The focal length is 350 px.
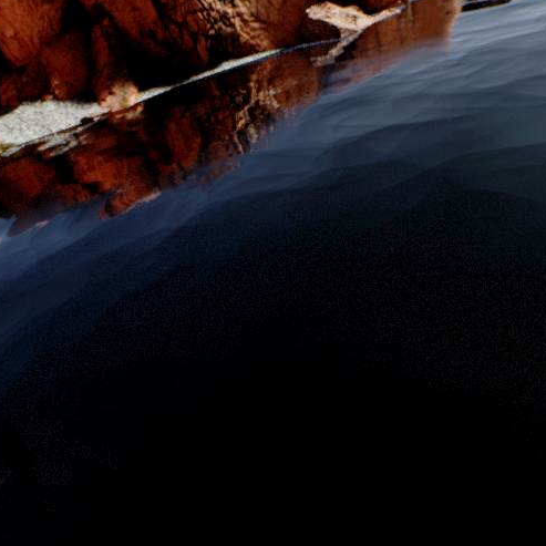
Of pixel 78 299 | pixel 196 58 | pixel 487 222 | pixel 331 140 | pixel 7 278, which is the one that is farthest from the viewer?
pixel 196 58

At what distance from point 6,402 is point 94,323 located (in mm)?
2737

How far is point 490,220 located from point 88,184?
19.5m

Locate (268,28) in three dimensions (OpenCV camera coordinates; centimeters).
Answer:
(-55, -2646, 3975)

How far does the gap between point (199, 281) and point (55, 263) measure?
273 inches

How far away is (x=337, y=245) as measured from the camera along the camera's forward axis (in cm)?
1028

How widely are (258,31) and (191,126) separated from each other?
22.7 meters

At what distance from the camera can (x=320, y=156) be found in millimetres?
15332

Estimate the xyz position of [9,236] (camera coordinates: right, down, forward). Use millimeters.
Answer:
(-12598, -1732, 16819)

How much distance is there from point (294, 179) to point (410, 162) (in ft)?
14.1

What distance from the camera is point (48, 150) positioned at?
2936 centimetres

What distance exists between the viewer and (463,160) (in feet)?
40.6

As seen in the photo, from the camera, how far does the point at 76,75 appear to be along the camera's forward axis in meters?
38.6

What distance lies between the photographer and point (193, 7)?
36893mm

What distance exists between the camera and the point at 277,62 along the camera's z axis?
34303 millimetres

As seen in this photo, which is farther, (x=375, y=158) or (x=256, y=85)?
(x=256, y=85)

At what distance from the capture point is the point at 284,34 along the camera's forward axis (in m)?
39.7

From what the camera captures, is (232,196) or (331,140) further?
(331,140)

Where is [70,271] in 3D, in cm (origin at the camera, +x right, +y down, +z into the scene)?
(-735, -3, 1273)

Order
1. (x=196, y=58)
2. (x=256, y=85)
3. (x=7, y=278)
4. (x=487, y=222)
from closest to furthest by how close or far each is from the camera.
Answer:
1. (x=487, y=222)
2. (x=7, y=278)
3. (x=256, y=85)
4. (x=196, y=58)

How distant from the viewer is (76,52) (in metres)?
39.2

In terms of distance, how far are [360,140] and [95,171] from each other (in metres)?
15.6

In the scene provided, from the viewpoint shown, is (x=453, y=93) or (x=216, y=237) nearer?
(x=216, y=237)
